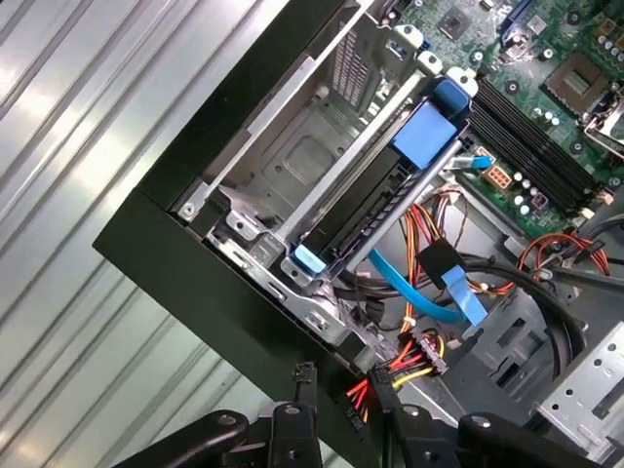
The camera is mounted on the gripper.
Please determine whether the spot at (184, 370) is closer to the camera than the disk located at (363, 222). no
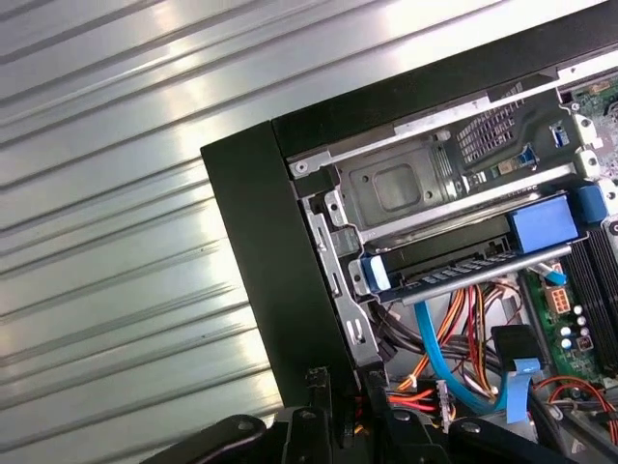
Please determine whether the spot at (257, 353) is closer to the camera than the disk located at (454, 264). no
